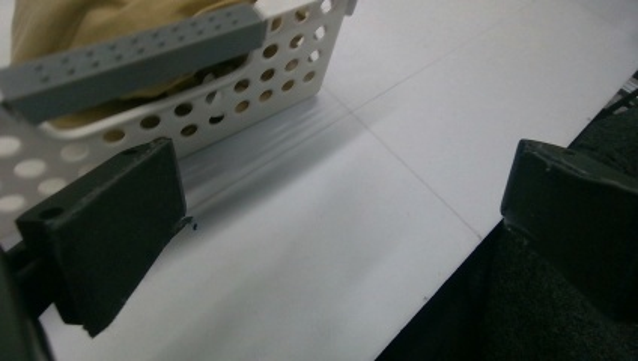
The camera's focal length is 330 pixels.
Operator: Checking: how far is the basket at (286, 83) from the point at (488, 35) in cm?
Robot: 20.0 cm
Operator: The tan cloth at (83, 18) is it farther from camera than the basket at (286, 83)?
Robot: no
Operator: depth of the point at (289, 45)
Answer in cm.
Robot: 15.7 cm
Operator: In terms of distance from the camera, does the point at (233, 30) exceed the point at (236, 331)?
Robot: no
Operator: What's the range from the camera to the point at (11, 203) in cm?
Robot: 13.0 cm
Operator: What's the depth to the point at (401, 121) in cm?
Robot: 21.3 cm
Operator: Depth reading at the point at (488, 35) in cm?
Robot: 27.8 cm
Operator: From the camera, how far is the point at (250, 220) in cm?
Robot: 16.4 cm
